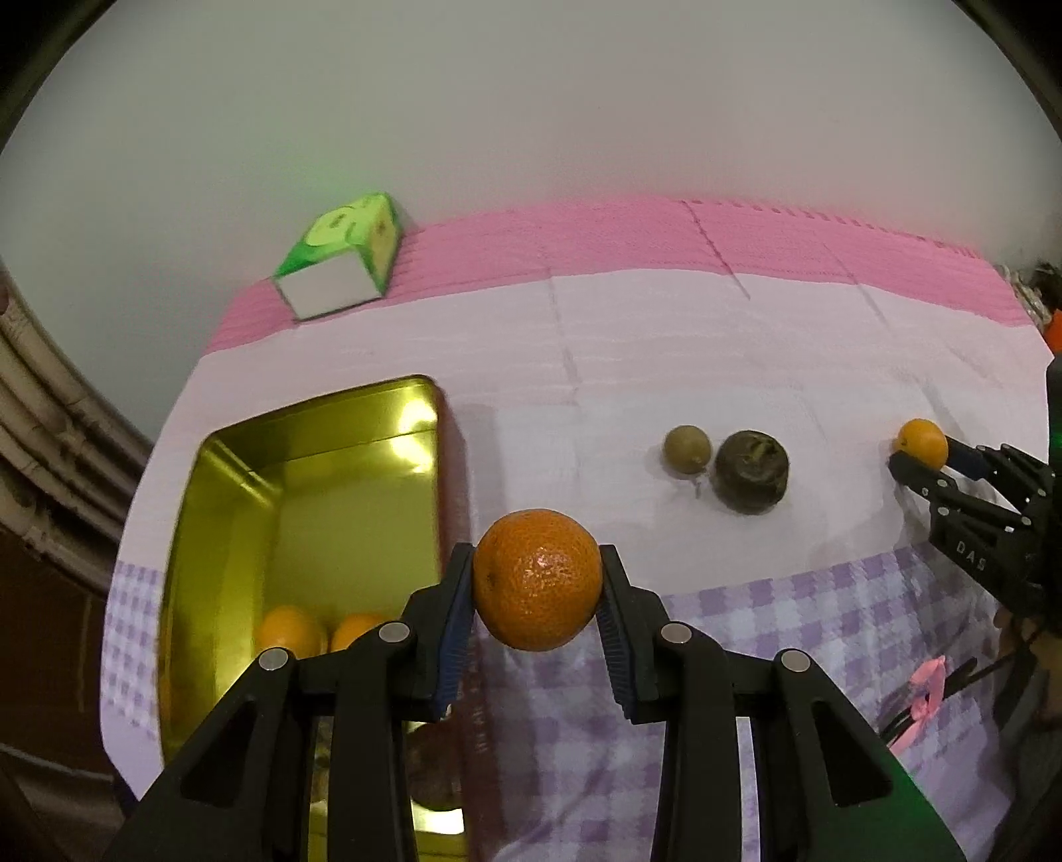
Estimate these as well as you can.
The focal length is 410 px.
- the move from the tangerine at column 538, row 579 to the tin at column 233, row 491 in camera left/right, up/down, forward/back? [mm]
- 207 mm to the left, 3 mm up, 128 mm forward
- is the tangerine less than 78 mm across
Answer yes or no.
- Yes
